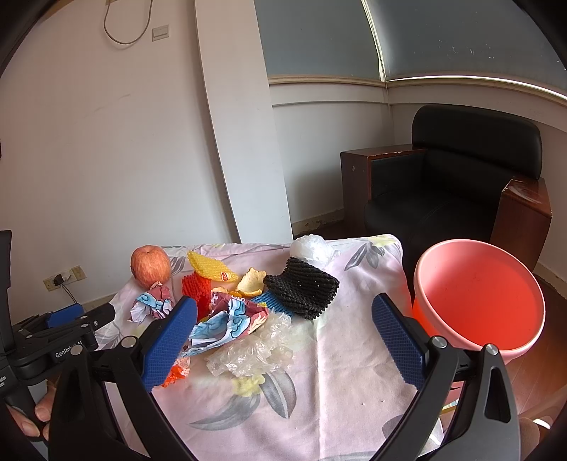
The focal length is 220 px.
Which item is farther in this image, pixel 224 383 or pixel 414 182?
pixel 414 182

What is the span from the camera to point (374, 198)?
87.9 cm

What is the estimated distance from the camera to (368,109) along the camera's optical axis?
1.264 m

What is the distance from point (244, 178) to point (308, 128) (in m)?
0.550

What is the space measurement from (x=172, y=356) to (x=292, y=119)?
127.5 centimetres

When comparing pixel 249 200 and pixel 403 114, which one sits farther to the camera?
pixel 403 114

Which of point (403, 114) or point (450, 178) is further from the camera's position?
point (403, 114)

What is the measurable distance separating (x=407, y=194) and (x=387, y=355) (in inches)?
34.70

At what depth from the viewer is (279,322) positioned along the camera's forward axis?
0.723 feet

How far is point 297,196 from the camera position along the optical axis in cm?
135.0

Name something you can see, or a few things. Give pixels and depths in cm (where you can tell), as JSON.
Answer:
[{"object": "pink bin", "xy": [482, 301]}, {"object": "black armchair", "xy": [454, 184], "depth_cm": 80.6}, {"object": "white plastic wad", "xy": [312, 248], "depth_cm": 31.2}]

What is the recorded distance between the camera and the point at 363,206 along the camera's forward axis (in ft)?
3.003

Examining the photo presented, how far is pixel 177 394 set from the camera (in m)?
0.173

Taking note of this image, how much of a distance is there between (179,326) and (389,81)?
1.780 meters

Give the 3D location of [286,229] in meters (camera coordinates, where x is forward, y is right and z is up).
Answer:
(1.133, 0.012, 0.024)

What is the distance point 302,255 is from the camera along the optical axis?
1.028 feet

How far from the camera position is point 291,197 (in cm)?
133.9

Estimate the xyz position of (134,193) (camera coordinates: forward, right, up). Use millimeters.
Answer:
(876, -736, 200)
